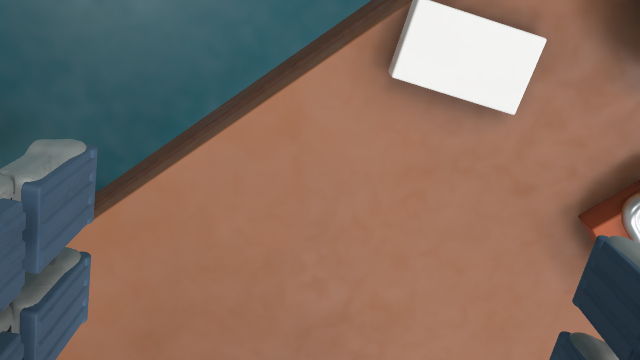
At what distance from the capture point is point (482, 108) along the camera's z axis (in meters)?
0.467

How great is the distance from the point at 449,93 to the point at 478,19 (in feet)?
0.185

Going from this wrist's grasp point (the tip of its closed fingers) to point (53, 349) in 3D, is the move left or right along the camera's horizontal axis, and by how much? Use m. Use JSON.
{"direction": "left", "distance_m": 0.063}

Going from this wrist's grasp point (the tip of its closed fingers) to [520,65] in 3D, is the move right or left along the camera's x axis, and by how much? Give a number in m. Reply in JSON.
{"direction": "right", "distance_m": 0.144}

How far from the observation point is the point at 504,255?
51.2 centimetres

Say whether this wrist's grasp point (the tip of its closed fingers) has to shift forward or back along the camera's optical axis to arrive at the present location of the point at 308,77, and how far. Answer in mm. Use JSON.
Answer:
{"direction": "forward", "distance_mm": 312}

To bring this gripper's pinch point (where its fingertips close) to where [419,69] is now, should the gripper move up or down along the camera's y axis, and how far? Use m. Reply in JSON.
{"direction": "up", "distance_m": 0.106}

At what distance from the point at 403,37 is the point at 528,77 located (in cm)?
9.8

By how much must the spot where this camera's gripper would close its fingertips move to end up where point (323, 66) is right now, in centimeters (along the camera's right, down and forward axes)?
(-0.1, -11.3, 30.9)

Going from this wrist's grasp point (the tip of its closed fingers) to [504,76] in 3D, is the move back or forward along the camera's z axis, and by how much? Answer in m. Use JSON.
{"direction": "forward", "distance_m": 0.288}

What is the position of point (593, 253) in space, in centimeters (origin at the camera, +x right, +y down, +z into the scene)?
(6.6, 1.8, 14.1)

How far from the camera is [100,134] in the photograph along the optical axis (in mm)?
1283

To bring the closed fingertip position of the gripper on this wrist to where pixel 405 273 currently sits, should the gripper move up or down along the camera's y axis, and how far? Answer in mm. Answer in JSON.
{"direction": "down", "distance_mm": 59}

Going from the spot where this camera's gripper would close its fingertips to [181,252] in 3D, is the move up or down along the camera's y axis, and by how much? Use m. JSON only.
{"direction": "down", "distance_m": 0.039}

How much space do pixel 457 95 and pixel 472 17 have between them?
5.7 centimetres

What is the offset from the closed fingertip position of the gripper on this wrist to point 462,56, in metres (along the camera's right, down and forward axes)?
(0.101, -0.115, 0.283)

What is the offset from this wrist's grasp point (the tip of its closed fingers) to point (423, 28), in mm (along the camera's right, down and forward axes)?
(71, -134, 276)

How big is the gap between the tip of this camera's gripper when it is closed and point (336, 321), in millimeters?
403

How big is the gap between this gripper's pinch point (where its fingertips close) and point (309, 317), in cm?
40.1

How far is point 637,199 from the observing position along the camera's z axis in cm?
45.7
